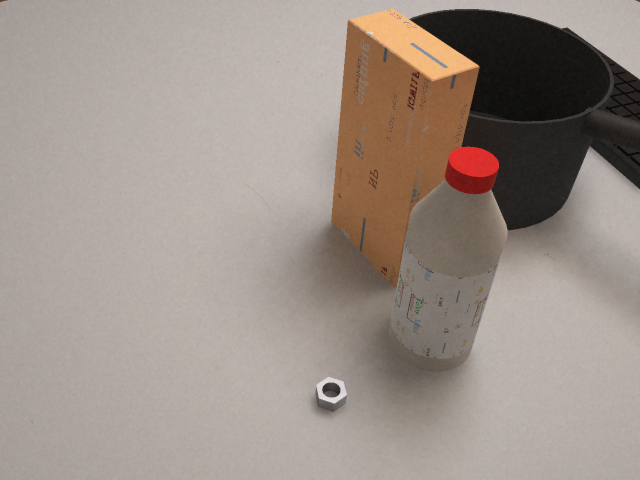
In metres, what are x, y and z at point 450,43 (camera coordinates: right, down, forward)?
(0.131, -0.197, 0.709)

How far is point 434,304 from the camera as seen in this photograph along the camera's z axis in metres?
0.464

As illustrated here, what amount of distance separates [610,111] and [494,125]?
0.271 meters

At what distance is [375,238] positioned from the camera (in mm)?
566

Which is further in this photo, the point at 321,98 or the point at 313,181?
the point at 321,98

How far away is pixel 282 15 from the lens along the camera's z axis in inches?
36.01

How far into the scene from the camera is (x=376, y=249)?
0.571 metres

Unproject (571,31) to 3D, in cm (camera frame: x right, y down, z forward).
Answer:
(31.8, -26.4, 89.3)

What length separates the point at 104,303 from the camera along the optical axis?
0.541m

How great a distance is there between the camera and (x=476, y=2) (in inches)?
38.37

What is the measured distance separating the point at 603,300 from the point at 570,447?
0.148m

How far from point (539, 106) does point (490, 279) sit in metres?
0.327

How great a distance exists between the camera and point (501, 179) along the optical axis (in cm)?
58.4

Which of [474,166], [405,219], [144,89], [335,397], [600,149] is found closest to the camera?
[474,166]

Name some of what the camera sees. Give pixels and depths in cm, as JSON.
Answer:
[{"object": "bottle", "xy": [448, 264], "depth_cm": 43.7}]

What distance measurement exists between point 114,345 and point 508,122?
13.40 inches

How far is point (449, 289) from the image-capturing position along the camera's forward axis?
451mm

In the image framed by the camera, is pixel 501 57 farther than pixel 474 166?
Yes
